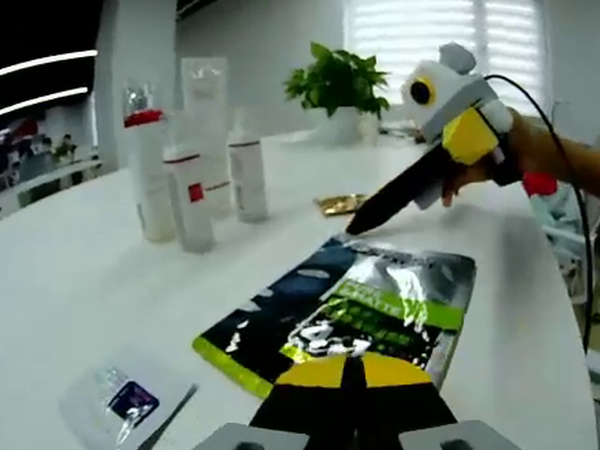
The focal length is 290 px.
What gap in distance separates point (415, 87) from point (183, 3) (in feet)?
14.082

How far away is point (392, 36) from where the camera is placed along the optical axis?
1.950 m

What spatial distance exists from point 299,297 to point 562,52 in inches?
102.22

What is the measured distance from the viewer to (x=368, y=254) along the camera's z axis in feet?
0.692

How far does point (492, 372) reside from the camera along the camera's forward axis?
0.099 meters

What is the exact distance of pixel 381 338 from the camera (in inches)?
5.16

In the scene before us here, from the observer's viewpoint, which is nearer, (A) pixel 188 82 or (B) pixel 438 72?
(B) pixel 438 72

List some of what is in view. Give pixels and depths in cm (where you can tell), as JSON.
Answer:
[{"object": "red cap", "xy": [143, 117], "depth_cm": 23.2}, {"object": "green band", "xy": [368, 297]}, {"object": "white tabletop", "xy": [33, 287]}, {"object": "green potted plant", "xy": [336, 89], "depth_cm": 86.3}, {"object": "small clear sachet", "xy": [126, 405]}]

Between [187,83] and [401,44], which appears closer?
[187,83]

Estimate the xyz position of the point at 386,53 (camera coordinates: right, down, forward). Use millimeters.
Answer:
(670, -1436, 2033)

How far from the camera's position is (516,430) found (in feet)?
0.221

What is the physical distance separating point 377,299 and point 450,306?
4.4 centimetres

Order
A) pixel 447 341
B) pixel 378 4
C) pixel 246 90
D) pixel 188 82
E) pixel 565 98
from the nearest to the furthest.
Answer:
pixel 447 341 → pixel 188 82 → pixel 565 98 → pixel 378 4 → pixel 246 90

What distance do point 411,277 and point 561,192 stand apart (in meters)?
1.087

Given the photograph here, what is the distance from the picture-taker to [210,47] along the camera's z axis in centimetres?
299.4

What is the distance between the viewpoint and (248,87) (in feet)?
9.365

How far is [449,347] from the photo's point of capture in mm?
118

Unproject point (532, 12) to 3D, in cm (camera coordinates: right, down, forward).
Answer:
(171.4, -170.0, 122.6)
